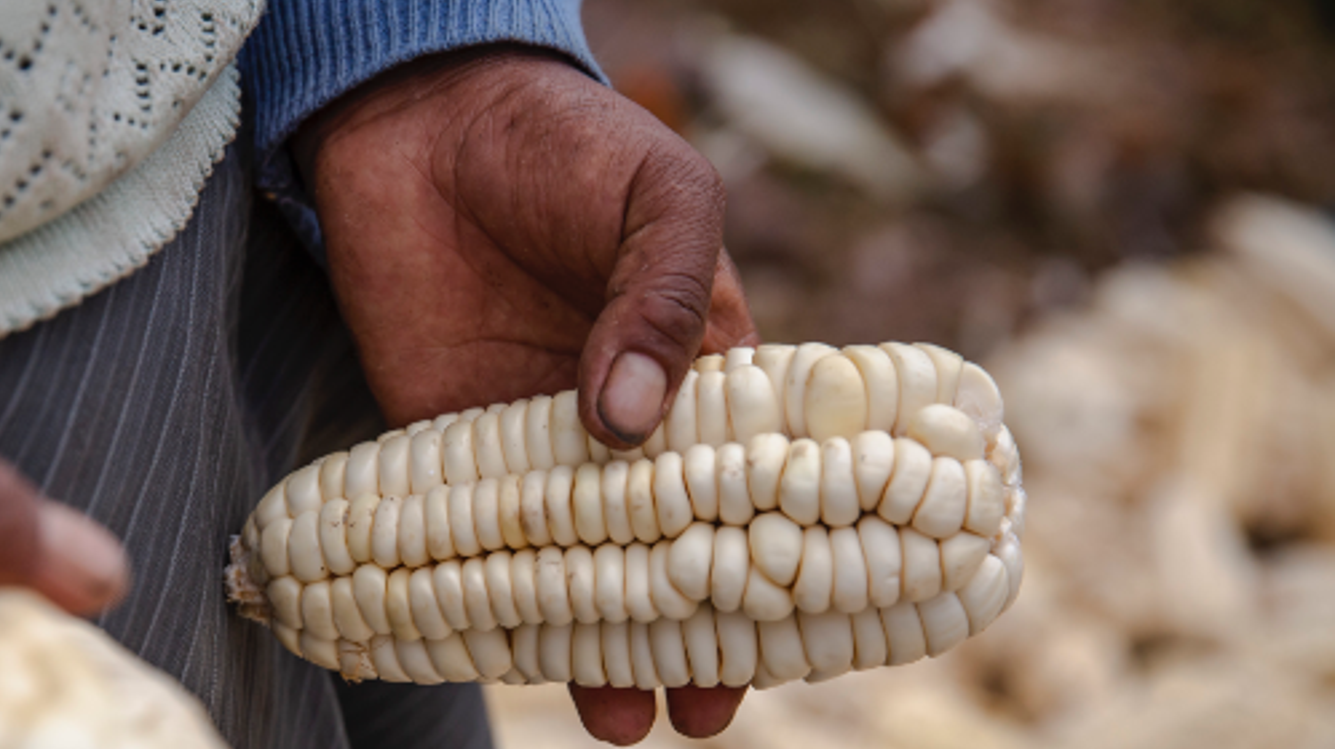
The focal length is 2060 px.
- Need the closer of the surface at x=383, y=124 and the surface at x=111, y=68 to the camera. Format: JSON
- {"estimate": "surface at x=111, y=68"}
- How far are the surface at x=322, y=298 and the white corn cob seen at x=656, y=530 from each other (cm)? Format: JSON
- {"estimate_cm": 10.4}
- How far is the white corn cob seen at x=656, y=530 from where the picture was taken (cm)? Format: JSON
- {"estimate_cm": 39.6}
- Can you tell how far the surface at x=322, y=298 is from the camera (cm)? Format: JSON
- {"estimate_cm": 45.7}
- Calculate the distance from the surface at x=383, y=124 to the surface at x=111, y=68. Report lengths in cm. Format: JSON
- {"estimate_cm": 9.8}
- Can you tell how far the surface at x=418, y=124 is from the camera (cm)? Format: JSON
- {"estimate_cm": 44.1}
